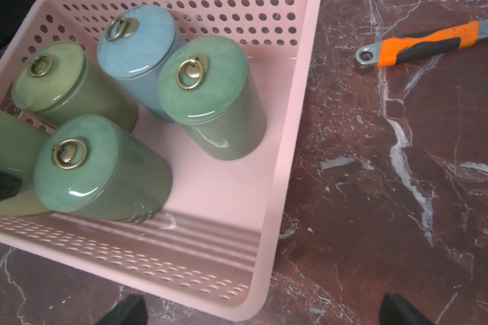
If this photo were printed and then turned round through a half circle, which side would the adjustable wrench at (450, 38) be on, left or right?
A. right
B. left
B. left
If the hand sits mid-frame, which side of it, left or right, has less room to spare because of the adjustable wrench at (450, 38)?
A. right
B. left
A. right
